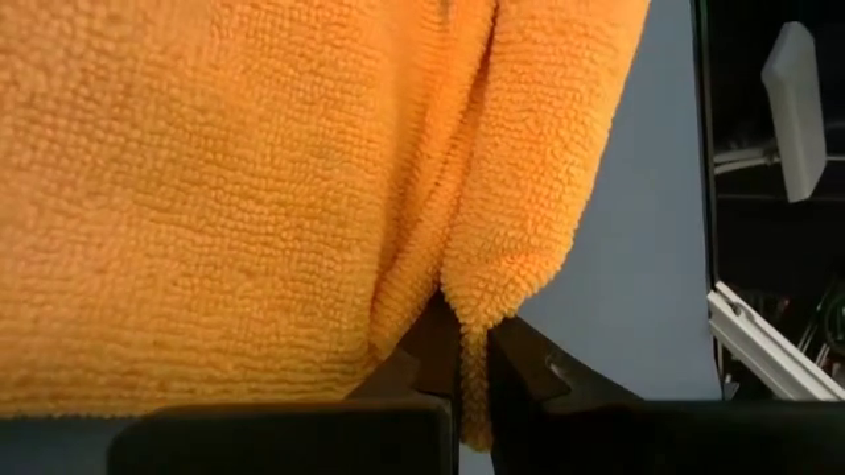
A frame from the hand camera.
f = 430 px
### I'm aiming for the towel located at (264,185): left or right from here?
Left

